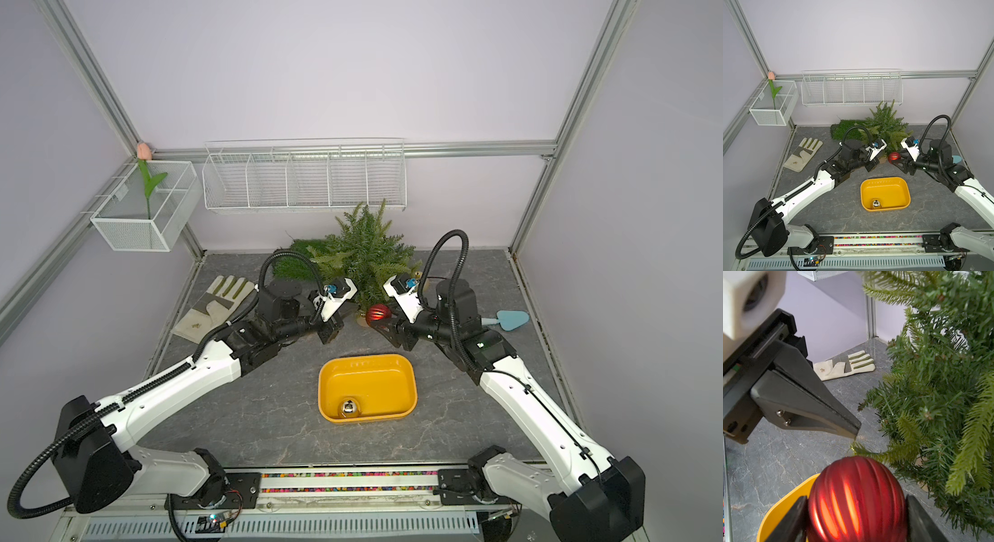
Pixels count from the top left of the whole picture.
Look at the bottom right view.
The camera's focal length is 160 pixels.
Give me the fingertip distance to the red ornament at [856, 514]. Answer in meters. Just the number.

0.028

